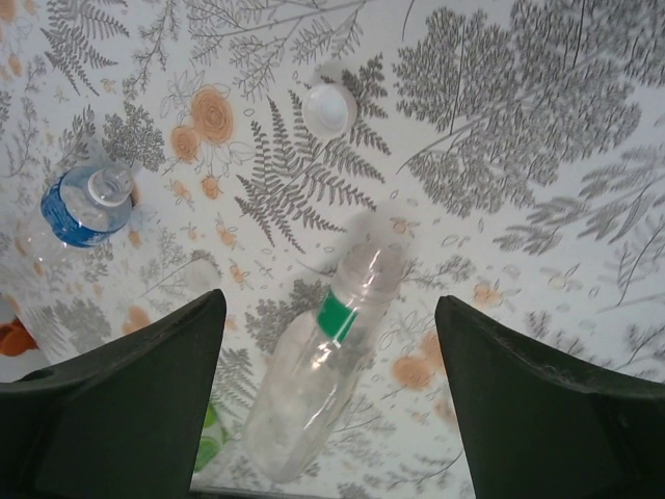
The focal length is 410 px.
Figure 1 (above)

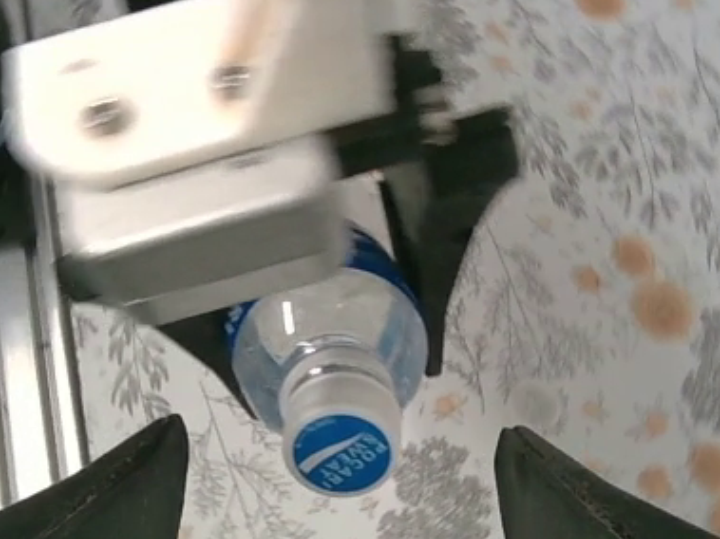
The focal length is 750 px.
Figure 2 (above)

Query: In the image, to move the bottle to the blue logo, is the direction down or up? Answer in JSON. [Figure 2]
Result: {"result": "down"}
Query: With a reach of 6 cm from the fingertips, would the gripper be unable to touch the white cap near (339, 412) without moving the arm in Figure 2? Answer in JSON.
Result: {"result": false}
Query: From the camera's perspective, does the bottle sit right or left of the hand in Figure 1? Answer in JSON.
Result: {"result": "left"}
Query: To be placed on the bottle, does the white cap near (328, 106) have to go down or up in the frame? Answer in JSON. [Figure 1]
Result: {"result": "down"}
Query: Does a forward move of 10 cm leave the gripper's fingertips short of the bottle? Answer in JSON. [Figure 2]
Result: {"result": false}
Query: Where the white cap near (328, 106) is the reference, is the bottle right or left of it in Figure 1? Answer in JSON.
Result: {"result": "left"}
